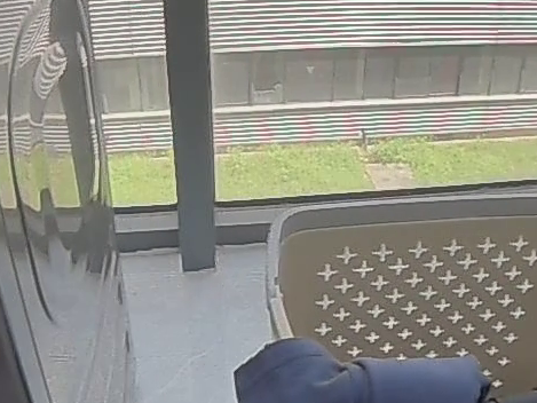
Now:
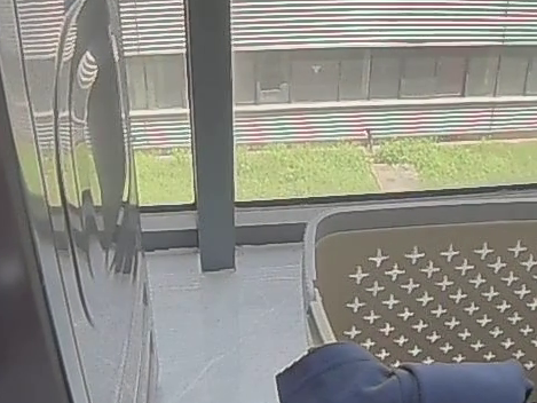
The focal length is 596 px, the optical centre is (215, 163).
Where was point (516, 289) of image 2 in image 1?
[487, 285]
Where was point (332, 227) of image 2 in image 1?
[299, 225]
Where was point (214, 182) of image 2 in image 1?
[194, 183]
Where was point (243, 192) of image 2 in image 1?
[233, 192]
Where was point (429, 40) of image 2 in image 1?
[410, 39]
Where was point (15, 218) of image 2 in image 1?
out of view
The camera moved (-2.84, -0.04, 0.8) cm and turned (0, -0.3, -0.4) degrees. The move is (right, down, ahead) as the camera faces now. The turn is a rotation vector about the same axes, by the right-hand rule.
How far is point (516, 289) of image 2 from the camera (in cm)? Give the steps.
In image 1: (487, 285)
Lens distortion: too large to triangulate
Depth ≈ 63.3 cm
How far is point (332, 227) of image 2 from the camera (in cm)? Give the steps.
In image 1: (299, 225)
Lens distortion: small
With the camera's turn undone = (299, 225) rotated by (0, 0.3, 0.4) degrees = (302, 226)
Parallax in x = 302 − 332 = -30 px
Pixels from centre = 302 − 215 = 87 px
Depth = (focal length × move right − pixels from centre × move ahead) / parallax = (596 × (-2.84) − 87 × 0.8) / (-30) = (-1692.64 − 69.6) / (-30) = -1762.24 / (-30) = 58.7 cm
